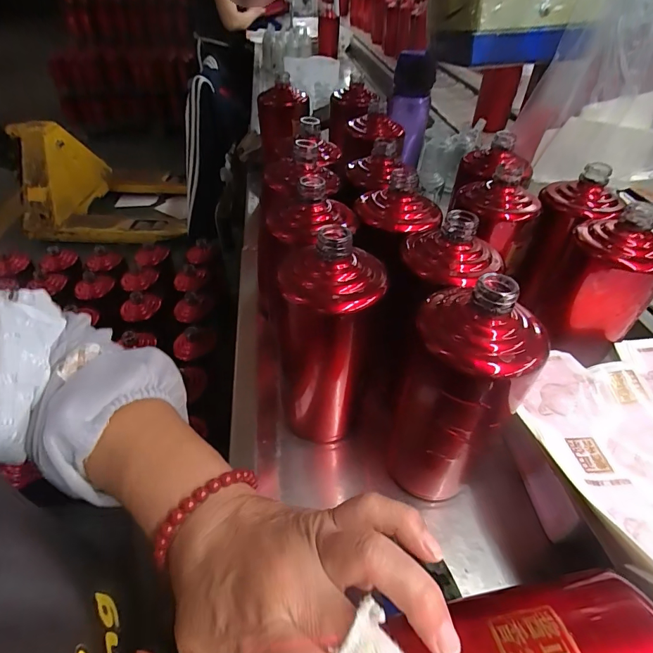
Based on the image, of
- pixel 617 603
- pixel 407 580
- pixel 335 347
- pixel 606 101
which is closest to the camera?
pixel 407 580

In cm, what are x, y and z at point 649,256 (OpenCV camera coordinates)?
(27.3, -5.9, 34.3)

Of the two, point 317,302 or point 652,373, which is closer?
point 317,302

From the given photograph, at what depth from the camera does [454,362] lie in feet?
0.828

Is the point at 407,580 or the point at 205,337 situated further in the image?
the point at 205,337

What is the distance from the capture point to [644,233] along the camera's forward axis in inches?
13.58

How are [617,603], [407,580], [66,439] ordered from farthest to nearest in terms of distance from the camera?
[66,439] → [617,603] → [407,580]

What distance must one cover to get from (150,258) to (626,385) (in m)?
0.948

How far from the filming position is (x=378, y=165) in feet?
1.433

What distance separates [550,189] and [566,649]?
1.395 ft

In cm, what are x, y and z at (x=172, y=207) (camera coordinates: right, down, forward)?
(-83.5, -64.5, 219.6)

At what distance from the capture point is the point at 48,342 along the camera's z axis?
0.275 meters

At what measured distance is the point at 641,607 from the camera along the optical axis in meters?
0.178

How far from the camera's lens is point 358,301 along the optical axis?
27.4 centimetres

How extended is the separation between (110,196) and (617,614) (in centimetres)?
258.0

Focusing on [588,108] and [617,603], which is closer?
[617,603]

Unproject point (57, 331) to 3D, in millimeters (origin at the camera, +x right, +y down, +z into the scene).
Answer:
(-190, 4, 287)

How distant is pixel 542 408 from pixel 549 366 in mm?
45

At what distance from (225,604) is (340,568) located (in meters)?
0.051

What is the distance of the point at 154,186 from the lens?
2.215 meters

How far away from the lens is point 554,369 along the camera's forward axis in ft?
1.193

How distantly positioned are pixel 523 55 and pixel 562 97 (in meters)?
0.071

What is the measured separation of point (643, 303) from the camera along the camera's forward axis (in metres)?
0.367
